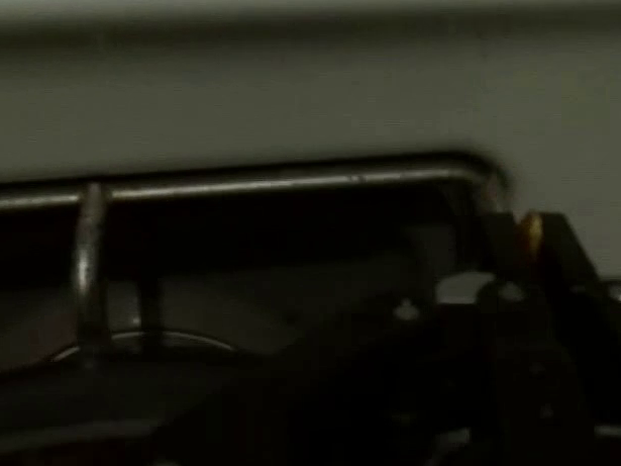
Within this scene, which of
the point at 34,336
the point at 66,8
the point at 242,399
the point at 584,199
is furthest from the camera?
the point at 34,336

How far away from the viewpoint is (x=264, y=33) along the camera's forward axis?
0.165 m

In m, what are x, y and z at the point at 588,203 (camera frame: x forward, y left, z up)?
(0.203, -0.079, 0.008)

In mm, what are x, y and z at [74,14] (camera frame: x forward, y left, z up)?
(158, 49, 46)

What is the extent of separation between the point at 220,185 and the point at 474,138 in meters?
0.066

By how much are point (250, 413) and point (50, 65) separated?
103mm

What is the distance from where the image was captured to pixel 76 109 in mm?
172

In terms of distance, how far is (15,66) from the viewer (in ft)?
0.540

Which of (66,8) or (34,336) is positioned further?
(34,336)

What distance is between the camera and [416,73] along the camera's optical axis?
0.174 m

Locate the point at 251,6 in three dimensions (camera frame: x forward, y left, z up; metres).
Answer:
(0.161, 0.013, 0.049)

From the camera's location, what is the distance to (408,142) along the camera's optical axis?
0.186 meters

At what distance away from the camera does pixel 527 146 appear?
190mm

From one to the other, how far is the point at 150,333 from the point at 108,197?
0.066 m

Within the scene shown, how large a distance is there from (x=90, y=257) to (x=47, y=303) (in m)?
0.070

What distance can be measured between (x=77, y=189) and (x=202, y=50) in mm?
48

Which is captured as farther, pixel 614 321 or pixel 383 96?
pixel 383 96

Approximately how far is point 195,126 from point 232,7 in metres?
0.031

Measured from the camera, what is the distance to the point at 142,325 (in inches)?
9.44

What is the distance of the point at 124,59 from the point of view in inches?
6.53

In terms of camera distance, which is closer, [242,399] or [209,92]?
[242,399]

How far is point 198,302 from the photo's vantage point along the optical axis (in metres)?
0.240

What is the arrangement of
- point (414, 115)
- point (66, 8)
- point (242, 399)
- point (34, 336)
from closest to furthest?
point (242, 399) < point (66, 8) < point (414, 115) < point (34, 336)
